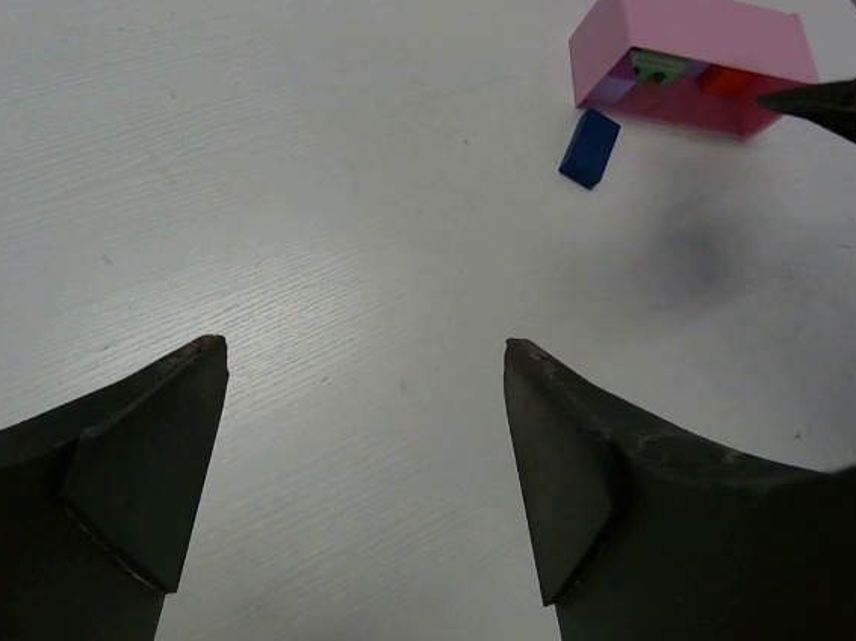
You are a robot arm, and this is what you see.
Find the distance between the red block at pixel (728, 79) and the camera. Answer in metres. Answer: 0.470 m
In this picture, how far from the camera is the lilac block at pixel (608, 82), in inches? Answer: 17.8 in
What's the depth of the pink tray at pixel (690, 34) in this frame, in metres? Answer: 0.431 m
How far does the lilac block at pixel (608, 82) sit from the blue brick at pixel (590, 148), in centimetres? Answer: 5.5 cm
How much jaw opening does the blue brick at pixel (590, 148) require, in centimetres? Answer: 3.2 cm
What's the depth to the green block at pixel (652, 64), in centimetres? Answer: 43.5 cm
